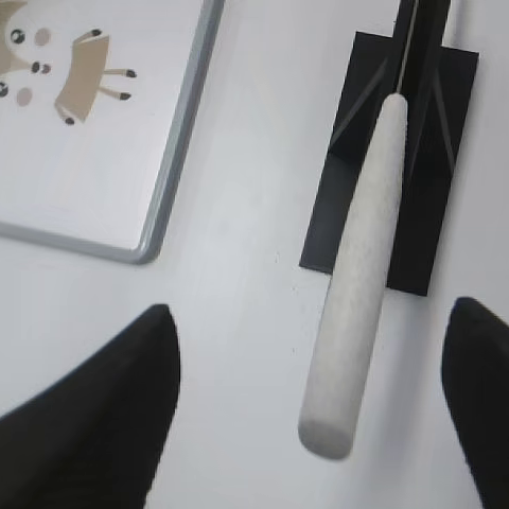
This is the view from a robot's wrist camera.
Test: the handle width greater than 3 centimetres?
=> No
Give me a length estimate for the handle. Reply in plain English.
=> I'd say 12.6 centimetres.
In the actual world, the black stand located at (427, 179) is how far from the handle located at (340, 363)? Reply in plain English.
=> Roughly 17.4 centimetres in a straight line.
